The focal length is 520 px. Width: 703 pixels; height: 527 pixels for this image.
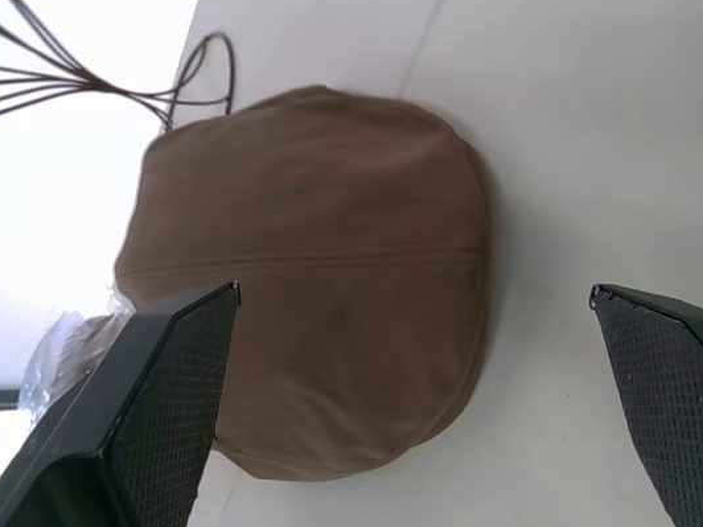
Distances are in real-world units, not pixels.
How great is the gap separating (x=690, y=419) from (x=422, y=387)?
12.3cm

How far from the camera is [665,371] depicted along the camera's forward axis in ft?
0.26

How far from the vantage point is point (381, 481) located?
22.4 centimetres

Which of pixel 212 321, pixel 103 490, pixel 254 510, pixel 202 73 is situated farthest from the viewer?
pixel 202 73

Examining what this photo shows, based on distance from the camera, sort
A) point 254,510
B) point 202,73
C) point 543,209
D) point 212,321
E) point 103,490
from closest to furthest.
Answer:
point 103,490 < point 212,321 < point 543,209 < point 254,510 < point 202,73

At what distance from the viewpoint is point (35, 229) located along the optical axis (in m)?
0.76

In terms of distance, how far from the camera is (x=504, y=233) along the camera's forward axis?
19.1 cm

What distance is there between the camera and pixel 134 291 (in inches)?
8.45

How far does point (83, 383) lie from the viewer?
6.7 cm

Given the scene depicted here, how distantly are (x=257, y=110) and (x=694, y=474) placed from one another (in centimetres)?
22.9

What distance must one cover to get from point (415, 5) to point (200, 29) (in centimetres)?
35.0

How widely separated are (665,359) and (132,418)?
76 millimetres

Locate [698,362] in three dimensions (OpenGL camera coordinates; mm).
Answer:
(48, -14, -70)

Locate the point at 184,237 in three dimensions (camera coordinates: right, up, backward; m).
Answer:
(-0.067, 0.011, -0.212)

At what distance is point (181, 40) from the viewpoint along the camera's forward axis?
0.63 metres

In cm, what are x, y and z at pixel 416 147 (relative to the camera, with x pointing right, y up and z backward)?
(2.7, 4.7, -21.0)

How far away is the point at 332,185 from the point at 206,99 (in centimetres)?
34.5

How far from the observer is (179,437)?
7.3 centimetres

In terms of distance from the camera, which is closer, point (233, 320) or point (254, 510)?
point (233, 320)

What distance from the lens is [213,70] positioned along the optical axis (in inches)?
19.41

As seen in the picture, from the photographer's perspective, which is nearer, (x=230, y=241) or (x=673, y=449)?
(x=673, y=449)

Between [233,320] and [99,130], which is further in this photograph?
[99,130]

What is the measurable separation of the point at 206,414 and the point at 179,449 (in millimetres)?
11
